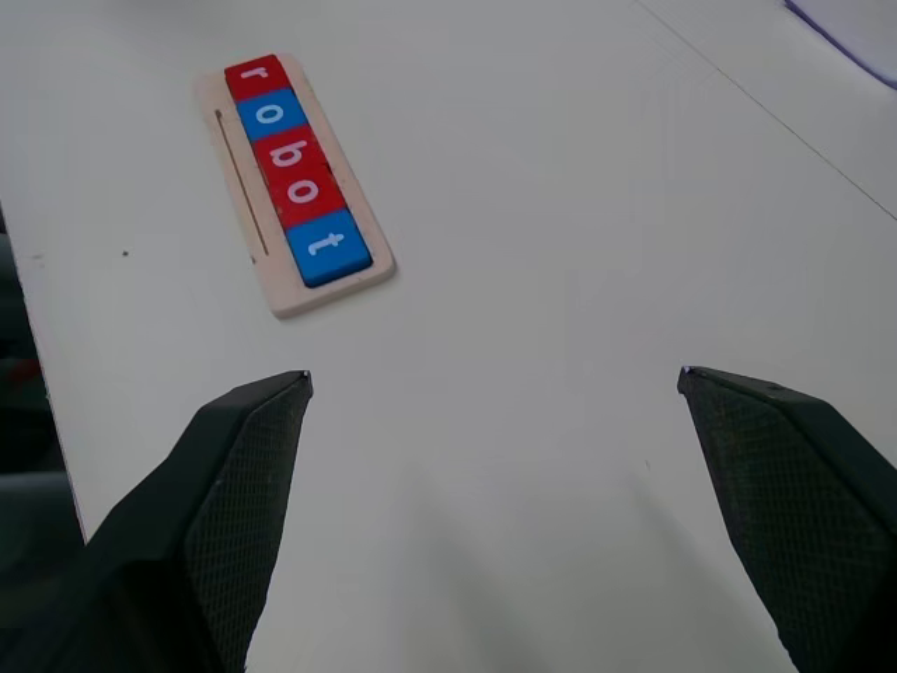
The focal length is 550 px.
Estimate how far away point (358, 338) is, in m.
0.24
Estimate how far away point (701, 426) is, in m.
0.10
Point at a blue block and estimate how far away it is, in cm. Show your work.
Pixel: (328, 246)
Opposite edges: (296, 260), (360, 235)
Span in the image = sqrt((360 - 296)^2 + (260 - 235)^2) = 69 px
Real span: about 3.2 cm
Depth = focal length * real span / span in the image = 550 * 3.2 / 69 = 25.5 cm
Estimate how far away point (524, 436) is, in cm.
21.9
